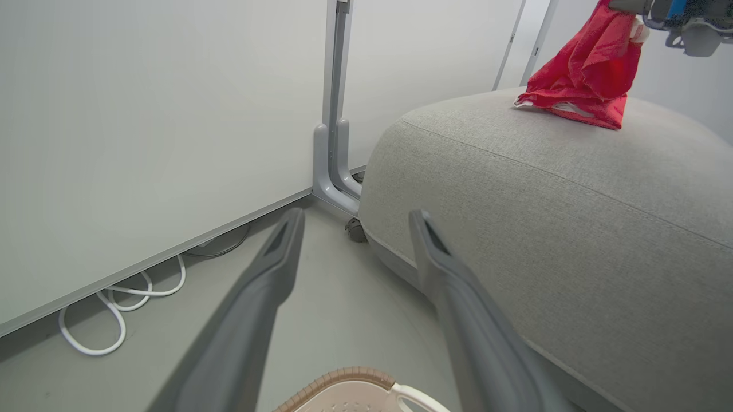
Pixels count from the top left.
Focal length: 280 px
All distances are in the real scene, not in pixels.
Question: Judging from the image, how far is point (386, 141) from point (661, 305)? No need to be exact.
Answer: about 38 centimeters

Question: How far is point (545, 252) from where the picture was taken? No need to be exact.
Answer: about 32 centimeters

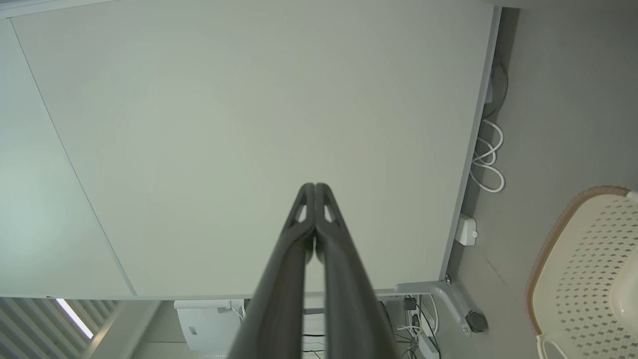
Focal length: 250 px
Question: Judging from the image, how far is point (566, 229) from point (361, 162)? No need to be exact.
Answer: about 44 centimeters

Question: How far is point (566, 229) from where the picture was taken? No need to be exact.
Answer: about 33 centimeters

